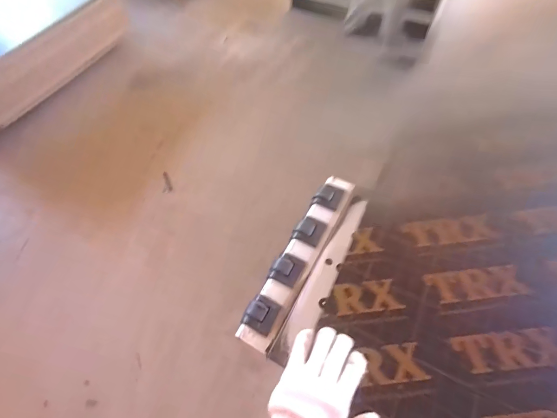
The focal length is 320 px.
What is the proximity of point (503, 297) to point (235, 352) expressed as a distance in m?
1.052

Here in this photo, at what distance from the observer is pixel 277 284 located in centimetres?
59.8

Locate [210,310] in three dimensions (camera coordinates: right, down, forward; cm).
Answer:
(-33.4, 48.9, 151.9)

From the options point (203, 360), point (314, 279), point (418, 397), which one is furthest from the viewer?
point (203, 360)

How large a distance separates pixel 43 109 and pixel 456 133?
2603mm

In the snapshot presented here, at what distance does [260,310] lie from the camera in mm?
567

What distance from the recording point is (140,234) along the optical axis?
170.5 cm

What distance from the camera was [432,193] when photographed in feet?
2.351

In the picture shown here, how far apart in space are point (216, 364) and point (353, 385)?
3.354 ft

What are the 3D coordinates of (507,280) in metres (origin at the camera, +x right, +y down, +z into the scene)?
(0.392, 0.125, 0.604)

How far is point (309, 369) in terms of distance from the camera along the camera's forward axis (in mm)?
480

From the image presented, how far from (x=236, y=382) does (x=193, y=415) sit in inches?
8.19

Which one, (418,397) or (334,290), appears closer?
(418,397)

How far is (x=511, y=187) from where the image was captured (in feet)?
2.244

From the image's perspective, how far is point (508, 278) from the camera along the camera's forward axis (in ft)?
1.993

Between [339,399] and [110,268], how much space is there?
151.4cm

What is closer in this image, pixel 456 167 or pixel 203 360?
pixel 456 167

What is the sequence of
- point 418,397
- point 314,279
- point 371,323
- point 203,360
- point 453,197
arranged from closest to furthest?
1. point 418,397
2. point 371,323
3. point 314,279
4. point 453,197
5. point 203,360

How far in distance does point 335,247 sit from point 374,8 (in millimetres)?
2404

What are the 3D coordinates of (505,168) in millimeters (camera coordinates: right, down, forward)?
(457, -81, 709)

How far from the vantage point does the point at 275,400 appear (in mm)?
455

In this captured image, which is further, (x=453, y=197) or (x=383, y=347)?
(x=453, y=197)

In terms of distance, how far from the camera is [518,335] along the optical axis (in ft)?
1.785
